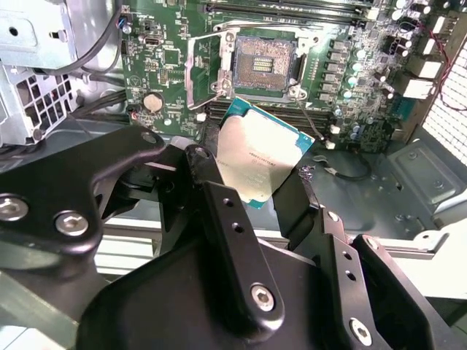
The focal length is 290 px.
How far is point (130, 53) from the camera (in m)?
0.289
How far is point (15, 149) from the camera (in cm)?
26.6
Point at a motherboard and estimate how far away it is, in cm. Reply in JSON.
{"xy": [349, 65], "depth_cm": 28.9}
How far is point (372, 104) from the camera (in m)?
0.313
